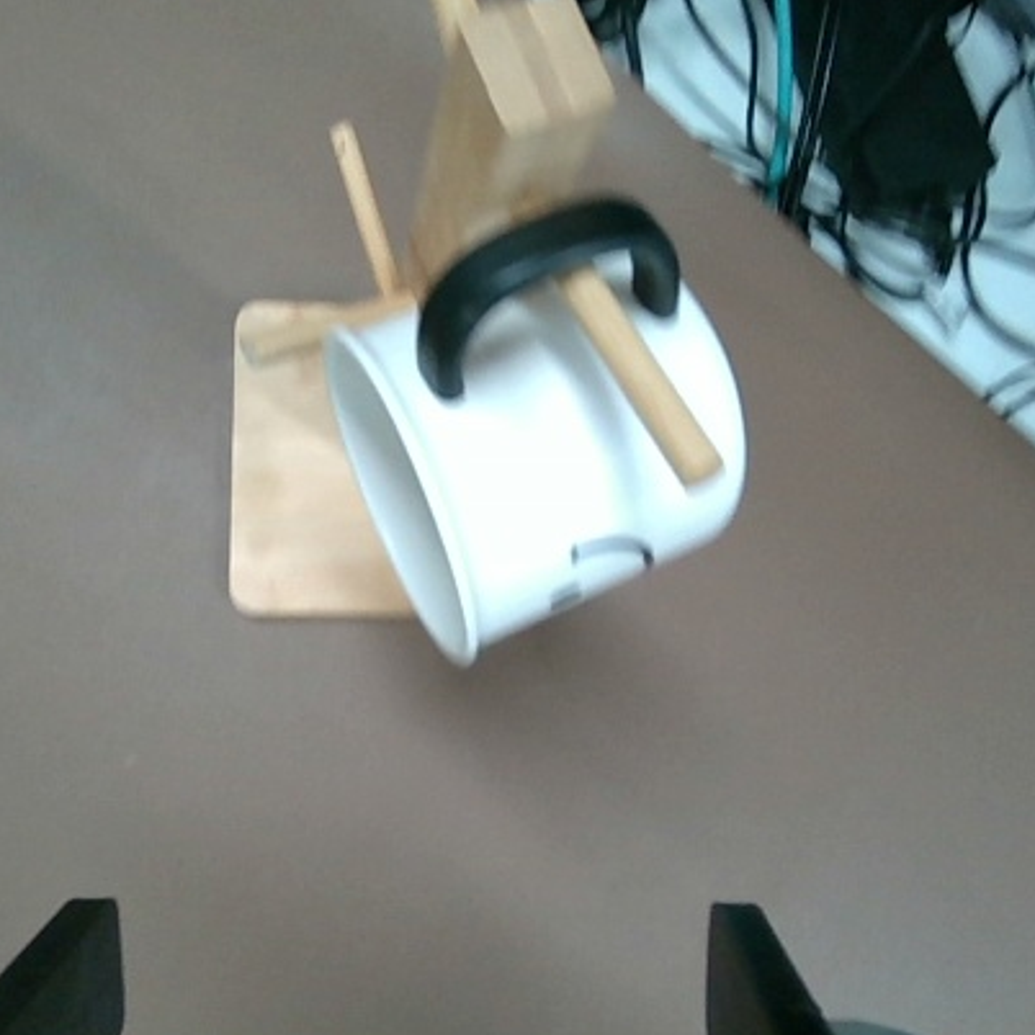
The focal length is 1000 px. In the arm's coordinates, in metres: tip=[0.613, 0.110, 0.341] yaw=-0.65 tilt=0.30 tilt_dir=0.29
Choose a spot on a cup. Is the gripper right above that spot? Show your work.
Cup: at (534, 467)
Going straight down, the gripper lands at: (337, 810)
Offset right in the picture: about 0.036 m
Offset up in the picture: about 0.098 m
Picture right, in the arm's axes = (cos(yaw), sin(yaw)) = (cos(-0.65), sin(-0.65)) = (0.796, -0.605)
Picture up, in the arm's axes = (-sin(yaw), cos(yaw)) = (0.605, 0.796)
Move = offset right * picture right + offset up * picture up = 0.036 * (0.796, -0.605) + 0.098 * (0.605, 0.796) = (0.088, 0.056) m
Goal = tip + move = (0.613, 0.110) + (0.088, 0.056) = (0.701, 0.166) m
Length of the move = sqrt(0.088^2 + 0.056^2) = 0.104 m
Lined up (within 0.02 m)? 0.104 >= 0.02, so no
